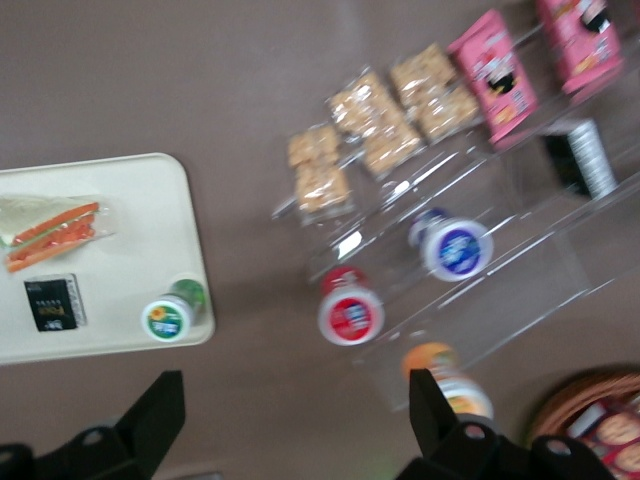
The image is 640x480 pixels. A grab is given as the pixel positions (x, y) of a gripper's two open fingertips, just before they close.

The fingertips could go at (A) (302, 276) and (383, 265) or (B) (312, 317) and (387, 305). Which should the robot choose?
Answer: B

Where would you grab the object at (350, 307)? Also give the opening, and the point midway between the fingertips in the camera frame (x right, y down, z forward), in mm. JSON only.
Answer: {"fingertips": [[309, 313], [388, 299]], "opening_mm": 80, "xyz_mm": [24, 66, 386]}

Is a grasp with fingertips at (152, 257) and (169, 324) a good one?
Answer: No

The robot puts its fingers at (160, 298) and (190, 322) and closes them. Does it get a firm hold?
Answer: No

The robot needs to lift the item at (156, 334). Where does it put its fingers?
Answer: [[149, 291], [200, 329]]

